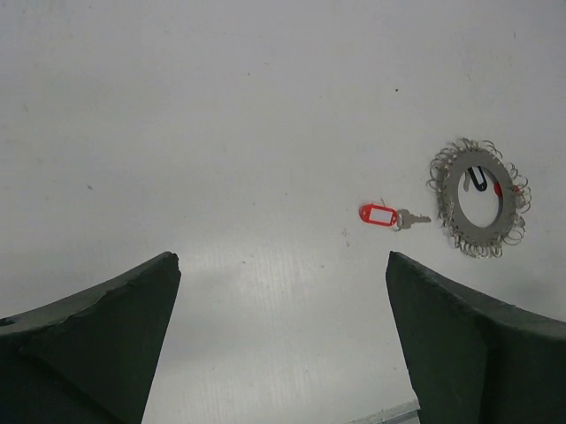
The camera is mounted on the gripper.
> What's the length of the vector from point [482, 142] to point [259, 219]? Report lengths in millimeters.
360 mm.
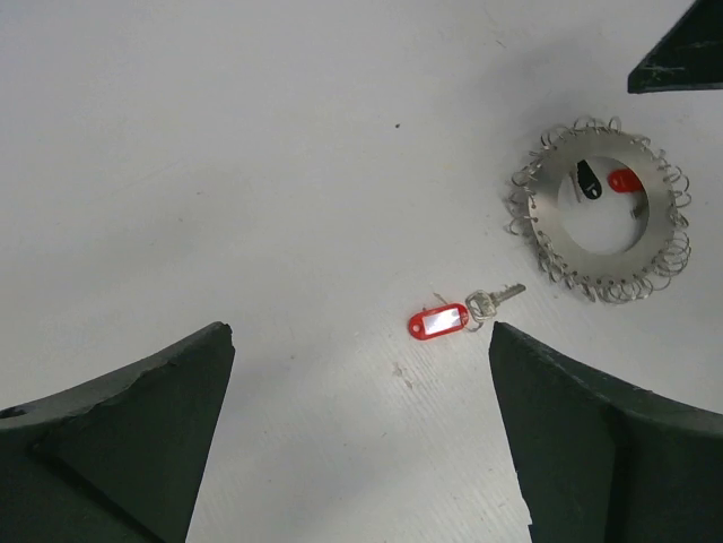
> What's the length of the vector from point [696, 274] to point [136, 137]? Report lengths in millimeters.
502 mm.
